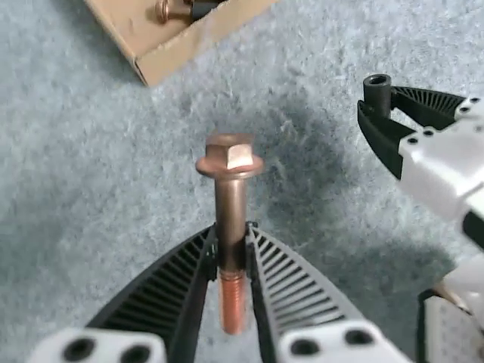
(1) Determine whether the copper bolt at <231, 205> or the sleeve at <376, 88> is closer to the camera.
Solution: I'd say the copper bolt.
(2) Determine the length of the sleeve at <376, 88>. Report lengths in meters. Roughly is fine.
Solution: Around 0.03 meters, longest side.
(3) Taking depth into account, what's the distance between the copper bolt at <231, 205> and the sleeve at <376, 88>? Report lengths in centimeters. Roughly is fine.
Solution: Best guess: 17 centimeters.
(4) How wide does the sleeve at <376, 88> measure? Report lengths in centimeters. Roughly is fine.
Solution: Just about 2 centimeters.
